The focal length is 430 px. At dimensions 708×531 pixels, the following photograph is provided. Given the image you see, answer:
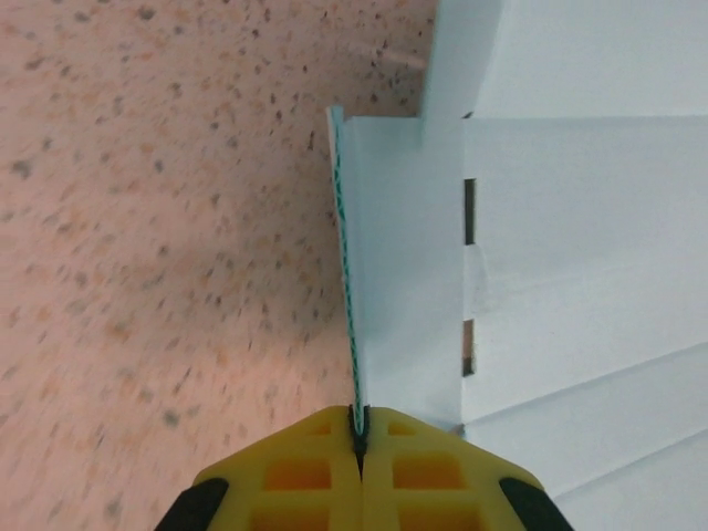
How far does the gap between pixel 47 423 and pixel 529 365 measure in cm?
14.9

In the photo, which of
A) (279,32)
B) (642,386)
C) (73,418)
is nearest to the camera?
(73,418)

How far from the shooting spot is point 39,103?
0.108 metres

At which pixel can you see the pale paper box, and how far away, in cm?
[575, 254], 16.1 cm

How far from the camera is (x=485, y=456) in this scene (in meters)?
0.068

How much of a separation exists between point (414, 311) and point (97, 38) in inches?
4.61

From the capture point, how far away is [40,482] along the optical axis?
10.7cm

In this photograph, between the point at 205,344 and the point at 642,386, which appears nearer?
the point at 205,344

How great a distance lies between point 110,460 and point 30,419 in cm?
2.2

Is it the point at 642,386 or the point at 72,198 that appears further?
the point at 642,386

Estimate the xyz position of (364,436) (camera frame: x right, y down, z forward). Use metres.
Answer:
(0.002, 0.029, 0.075)

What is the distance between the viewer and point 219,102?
0.405 feet

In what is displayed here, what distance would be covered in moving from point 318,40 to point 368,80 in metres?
0.020

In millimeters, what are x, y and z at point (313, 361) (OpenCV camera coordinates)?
(-13, 28, 132)

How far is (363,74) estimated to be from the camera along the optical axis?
14.0 centimetres

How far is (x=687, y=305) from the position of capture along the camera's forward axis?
18.3cm

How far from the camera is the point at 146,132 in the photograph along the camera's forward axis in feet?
0.382

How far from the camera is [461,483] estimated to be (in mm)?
65
